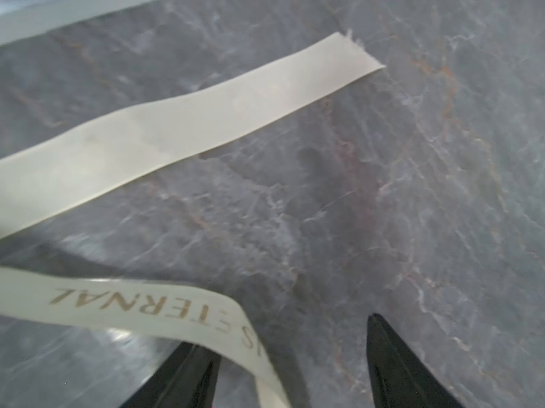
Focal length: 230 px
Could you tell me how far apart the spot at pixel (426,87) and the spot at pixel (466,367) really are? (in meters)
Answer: Roughly 0.154 meters.
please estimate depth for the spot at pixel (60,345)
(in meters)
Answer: 0.093 meters, roughly.
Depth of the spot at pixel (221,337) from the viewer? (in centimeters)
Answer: Somewhere near 8.2 centimeters.
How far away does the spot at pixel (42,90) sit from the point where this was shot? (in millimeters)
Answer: Close to 95 millimeters.
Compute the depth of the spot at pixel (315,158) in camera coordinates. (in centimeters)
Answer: Roughly 11.2 centimeters from the viewpoint.
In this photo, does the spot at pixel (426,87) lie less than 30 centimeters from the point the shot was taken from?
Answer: Yes.
